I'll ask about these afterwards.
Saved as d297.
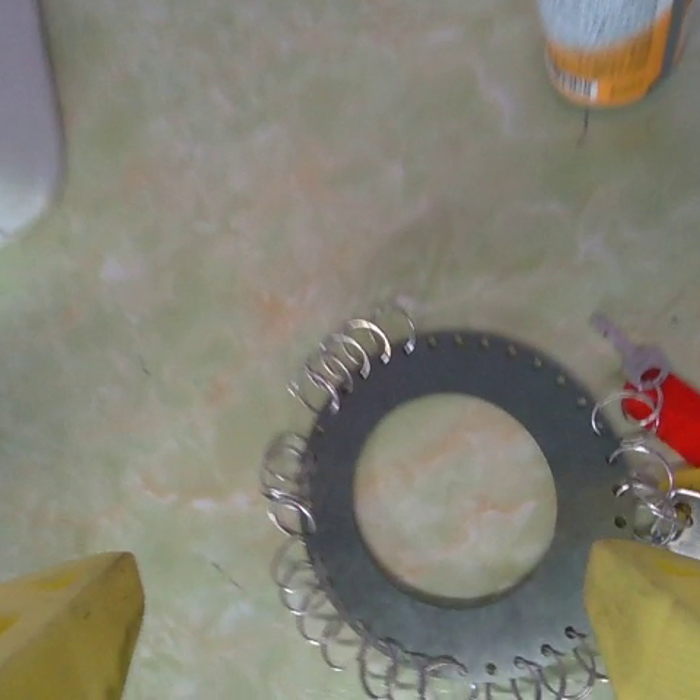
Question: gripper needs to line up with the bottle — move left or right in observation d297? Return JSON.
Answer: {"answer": "right"}

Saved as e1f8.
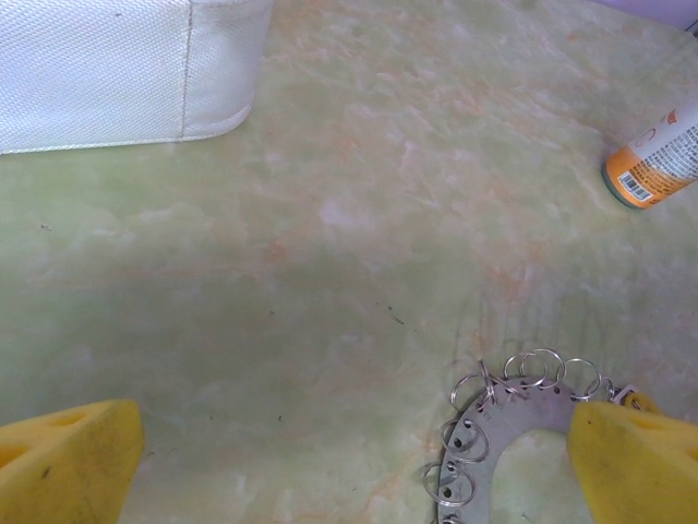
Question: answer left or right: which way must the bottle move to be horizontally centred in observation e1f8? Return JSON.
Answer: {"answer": "left"}

